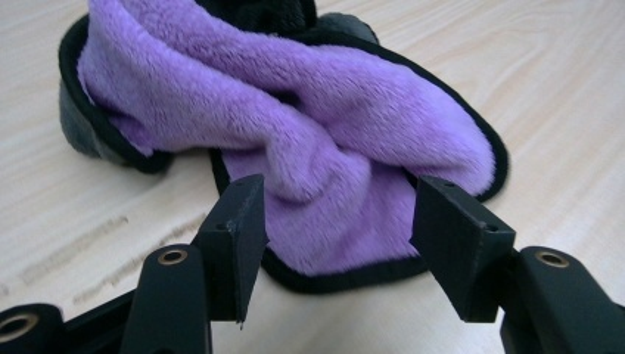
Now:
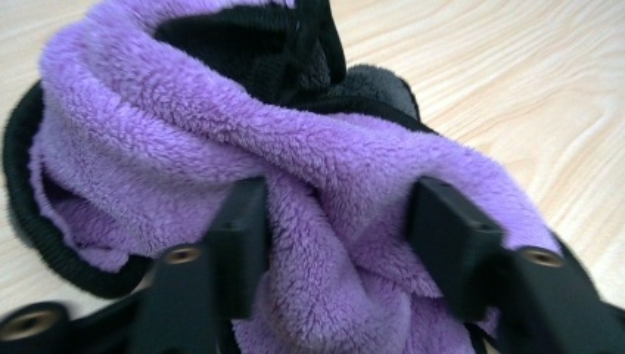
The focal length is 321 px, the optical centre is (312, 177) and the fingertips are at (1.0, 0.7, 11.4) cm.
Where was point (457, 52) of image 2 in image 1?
[414, 8]
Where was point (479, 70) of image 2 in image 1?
[433, 20]
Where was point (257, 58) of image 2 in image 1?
[244, 5]
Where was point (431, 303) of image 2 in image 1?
[386, 172]
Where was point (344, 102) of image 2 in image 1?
[314, 36]
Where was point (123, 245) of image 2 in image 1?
[148, 142]
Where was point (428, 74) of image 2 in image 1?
[390, 25]
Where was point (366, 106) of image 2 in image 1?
[333, 39]
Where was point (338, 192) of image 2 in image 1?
[314, 97]
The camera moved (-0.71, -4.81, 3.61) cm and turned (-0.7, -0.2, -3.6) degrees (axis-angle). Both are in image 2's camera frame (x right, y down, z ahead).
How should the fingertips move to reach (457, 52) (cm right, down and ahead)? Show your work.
In image 1: (414, 8)
Lens distortion: small
Corrected for the turn = (414, 8) rotated by (0.7, 0.2, 3.6) degrees = (427, 10)
Disparity in y = 10 - 52 = -42 px
Pixels from centre = 10 - 177 = -167 px
Depth = (focal length · move down - pixels from centre · move ahead) / disparity = (321 · (-4.81) - (-167) · 3.61) / (-42) = (-1544.01 - (-602.87)) / (-42) = -941.14 / (-42) = 22.4 cm
Right of the camera ≈ 10.2 cm
Down from the camera ≈ -8.8 cm
From the fingertips = (right, down, depth) - fingertips = (10.2, -8.8, 22.4) - (1.0, 0.7, 11.4) = (9.2, -9.5, 11.0) cm
Would the fingertips close on that exact spot? no
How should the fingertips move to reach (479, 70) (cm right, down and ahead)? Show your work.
In image 1: (433, 20)
Lens distortion: small
Corrected for the turn = (433, 20) rotated by (0.7, 0.2, 3.6) degrees = (445, 23)
Disparity in y = 23 - 70 = -47 px
Pixels from centre = 23 - 177 = -154 px
Depth = (focal length · move down - pixels from centre · move ahead) / disparity = (321 · (-4.81) - (-154) · 3.61) / (-47) = (-1544.01 - (-555.94)) / (-47) = -988.07 / (-47) = 21.0 cm
Right of the camera = (x - centre x) · depth / focal length = (479 - 312) · 21.0 / 321 = 10.9 cm
Down from the camera = (y - centre y) · depth / focal length = (70 - 177) · 21.0 / 321 = -7.0 cm
From the fingertips = (right, down, depth) - fingertips = (10.9, -7.0, 21.0) - (1.0, 0.7, 11.4) = (9.9, -7.7, 9.6) cm
Would the fingertips close on that exact spot? no
